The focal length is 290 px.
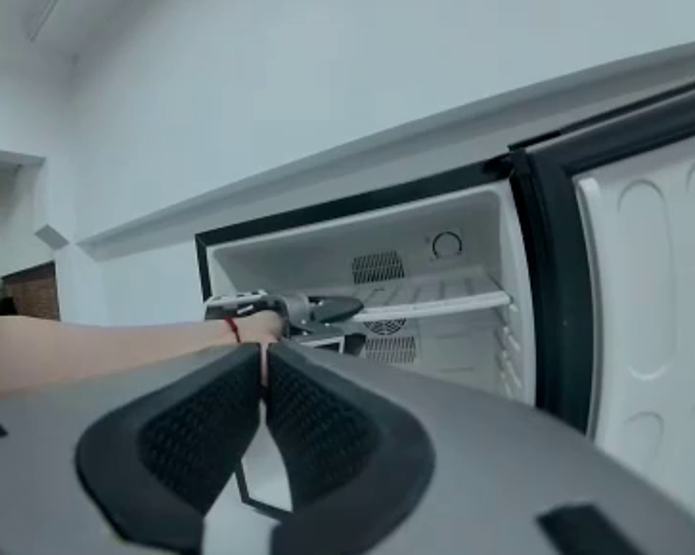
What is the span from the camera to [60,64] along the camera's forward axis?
116.2cm

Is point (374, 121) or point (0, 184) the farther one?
point (0, 184)

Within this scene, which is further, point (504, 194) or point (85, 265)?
point (85, 265)

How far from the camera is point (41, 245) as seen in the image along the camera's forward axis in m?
1.76

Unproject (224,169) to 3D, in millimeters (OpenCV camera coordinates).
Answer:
(-466, -414, 999)

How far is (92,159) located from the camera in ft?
4.19

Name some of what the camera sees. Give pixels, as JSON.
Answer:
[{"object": "shelf", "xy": [454, 291]}]

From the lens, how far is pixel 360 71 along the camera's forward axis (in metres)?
0.80

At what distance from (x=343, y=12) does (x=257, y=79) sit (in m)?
0.41

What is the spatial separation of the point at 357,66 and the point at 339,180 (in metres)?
0.40

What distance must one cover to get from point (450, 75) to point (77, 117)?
7.929 feet

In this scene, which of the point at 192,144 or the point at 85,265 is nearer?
the point at 192,144

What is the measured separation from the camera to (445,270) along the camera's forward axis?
505mm

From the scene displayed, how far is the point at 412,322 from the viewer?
0.54 metres

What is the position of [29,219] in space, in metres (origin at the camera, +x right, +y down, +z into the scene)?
(-3.212, -0.411, 1.805)

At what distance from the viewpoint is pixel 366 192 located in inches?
12.36

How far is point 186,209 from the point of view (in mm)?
1181

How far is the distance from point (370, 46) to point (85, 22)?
7.548 feet
